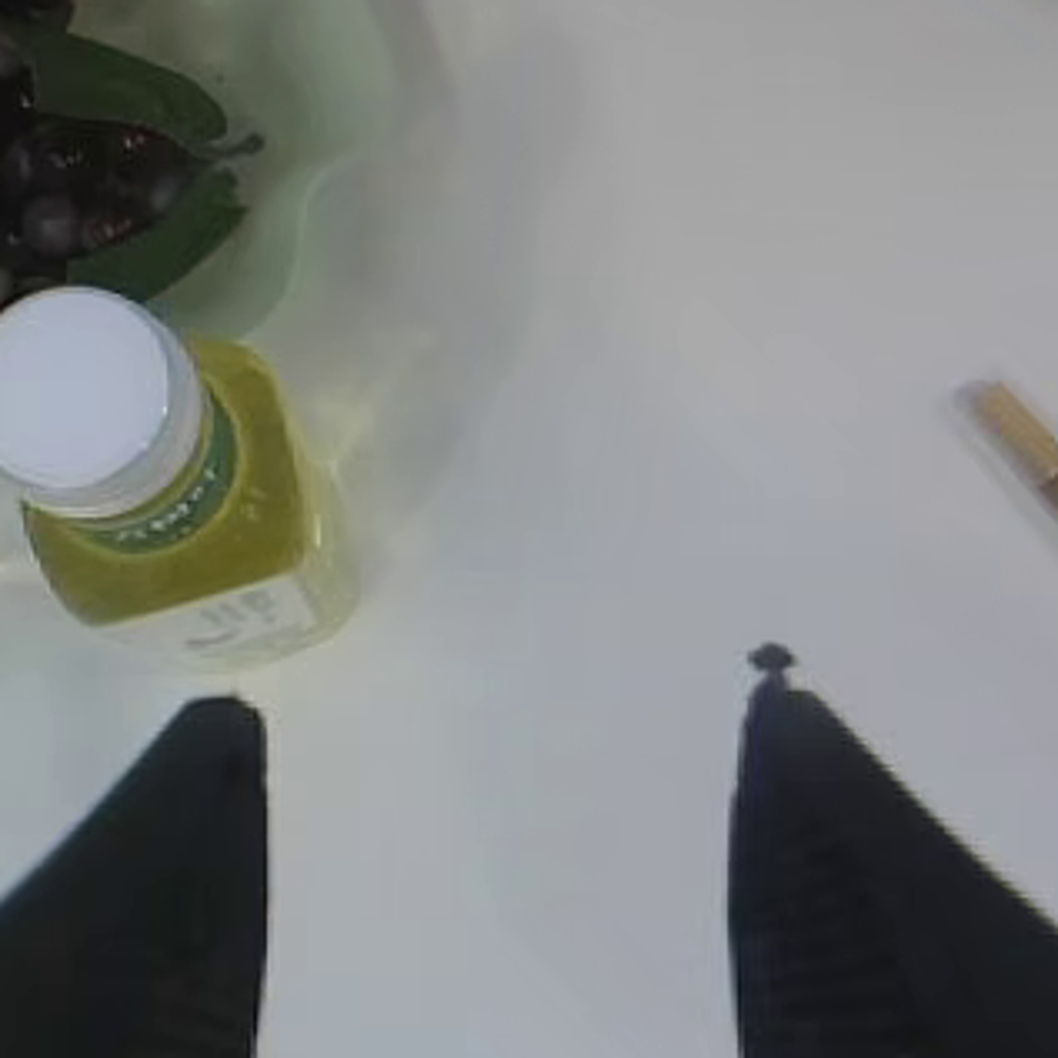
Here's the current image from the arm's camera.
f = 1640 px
To drag a cursor across this photo from the gold glue pen located at x=1049, y=465 to the bottle cap located at x=85, y=398, which way would you move the mouse, left or right? Return JSON.
=> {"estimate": "left"}
When the gold glue pen located at x=1049, y=465 and the bottle cap located at x=85, y=398 are slid together sideways, which edge of the gold glue pen located at x=1049, y=465 makes contact, right or left? Return JSON.
=> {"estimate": "left"}
If a robot cleared objects in order of distance from the camera, farthest first, would the bottle cap located at x=85, y=398 be cleared before the gold glue pen located at x=1049, y=465? Return JSON.
=> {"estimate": "no"}
